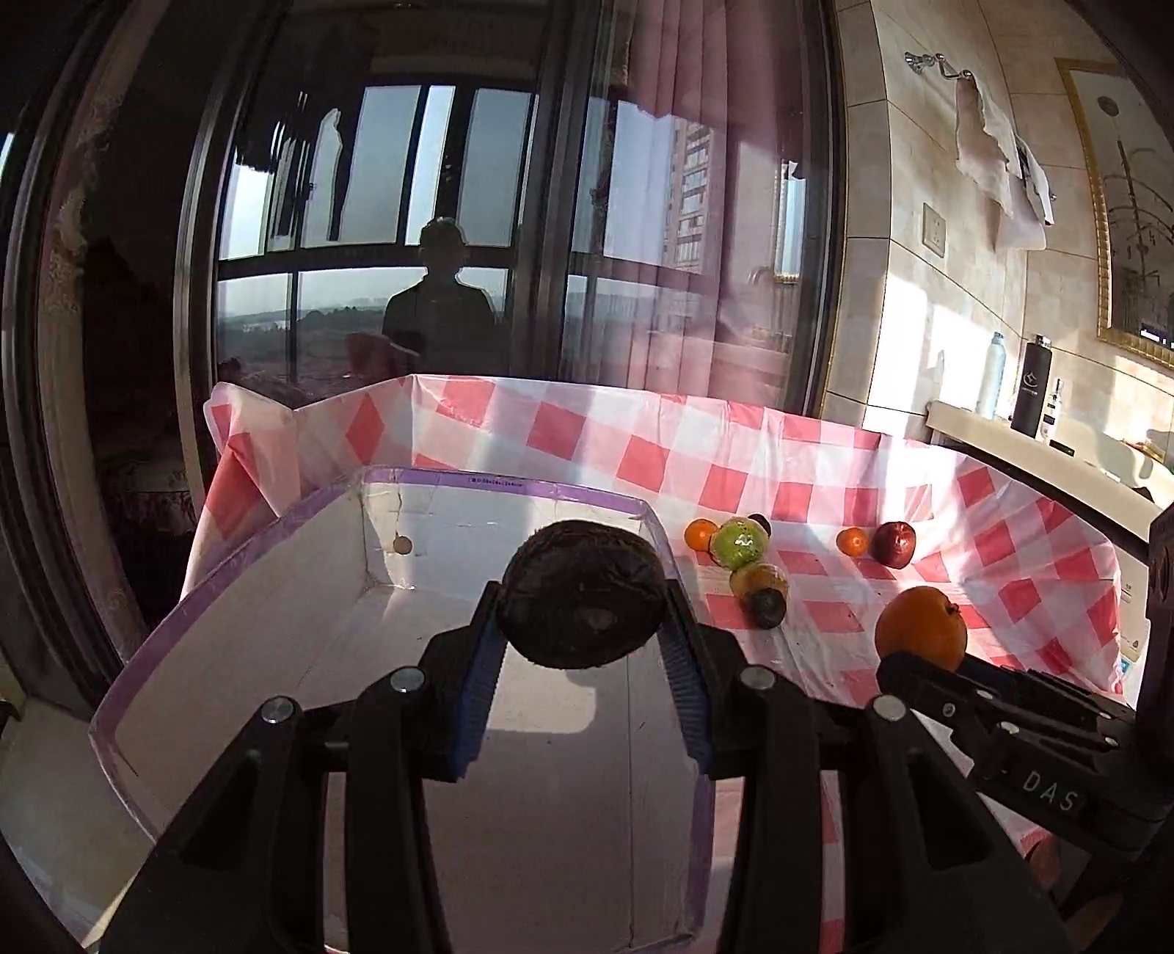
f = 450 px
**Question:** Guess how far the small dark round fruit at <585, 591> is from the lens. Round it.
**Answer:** roughly 10 cm

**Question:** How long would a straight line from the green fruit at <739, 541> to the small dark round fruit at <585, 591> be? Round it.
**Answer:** roughly 39 cm

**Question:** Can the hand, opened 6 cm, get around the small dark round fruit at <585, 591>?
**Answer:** yes

